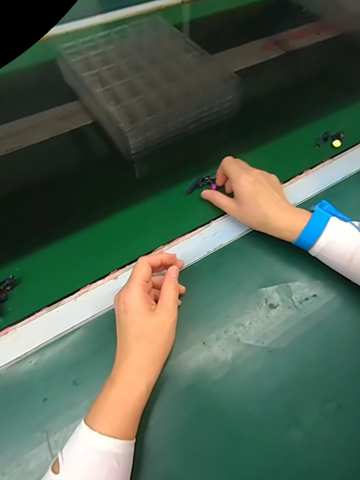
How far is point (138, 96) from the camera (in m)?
0.480
